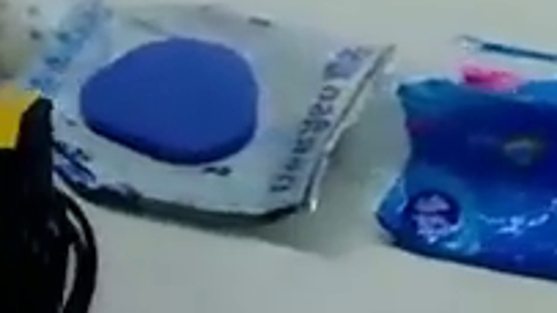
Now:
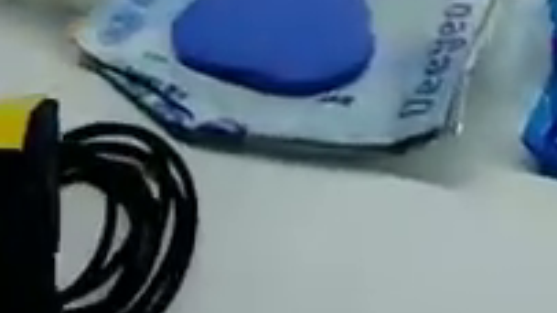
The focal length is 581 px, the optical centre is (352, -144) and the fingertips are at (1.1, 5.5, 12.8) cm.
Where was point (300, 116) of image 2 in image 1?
[186, 184]
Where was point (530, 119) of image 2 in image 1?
[385, 199]
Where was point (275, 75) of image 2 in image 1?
[167, 144]
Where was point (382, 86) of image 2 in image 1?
[258, 160]
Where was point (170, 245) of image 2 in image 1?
[72, 290]
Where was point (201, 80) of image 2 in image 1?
[104, 145]
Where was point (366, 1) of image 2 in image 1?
[254, 77]
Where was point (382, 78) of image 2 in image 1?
[259, 152]
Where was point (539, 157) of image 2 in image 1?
[394, 234]
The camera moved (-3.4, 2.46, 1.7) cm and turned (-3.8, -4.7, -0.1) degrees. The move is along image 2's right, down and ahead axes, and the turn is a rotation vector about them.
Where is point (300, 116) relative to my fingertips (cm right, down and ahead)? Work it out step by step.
Same point in image 1: (186, 184)
Lens distortion: too large to triangulate
Depth by eye ≈ 21.4 cm
Right of the camera ≈ -2.1 cm
Down from the camera ≈ 10.3 cm
From the fingertips = (right, down, depth) − fingertips = (-2.1, 10.3, 21.4) − (1.1, 5.5, 12.8) = (-3.2, 4.8, 8.6) cm
Is that point where the fingertips would close? no
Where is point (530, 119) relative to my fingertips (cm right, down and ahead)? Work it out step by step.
Same point in image 1: (385, 199)
Lens distortion: too large to triangulate
Depth by eye ≈ 18.4 cm
Right of the camera ≈ 6.3 cm
Down from the camera ≈ 9.3 cm
From the fingertips = (right, down, depth) − fingertips = (6.3, 9.3, 18.4) − (1.1, 5.5, 12.8) = (5.2, 3.8, 5.6) cm
Is that point where the fingertips would close? no
